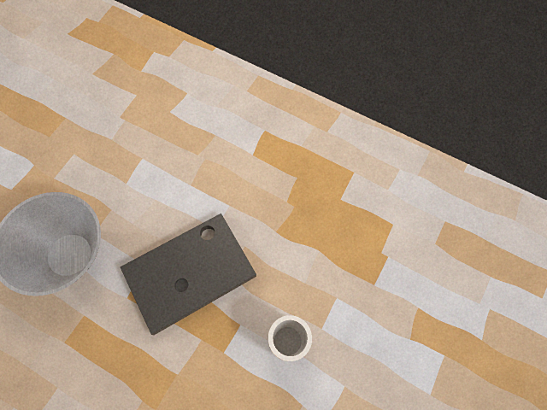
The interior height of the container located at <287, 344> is 5 centimetres.
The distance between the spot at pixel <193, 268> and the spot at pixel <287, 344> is 14 centimetres.
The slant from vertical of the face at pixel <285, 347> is 90°.
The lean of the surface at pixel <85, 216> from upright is 27°.
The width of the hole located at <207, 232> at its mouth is 2 centimetres.
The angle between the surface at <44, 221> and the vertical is 28°.
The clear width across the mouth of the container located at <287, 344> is 4 centimetres.
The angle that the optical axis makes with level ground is 69°.
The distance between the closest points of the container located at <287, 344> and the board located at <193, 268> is 6 centimetres.
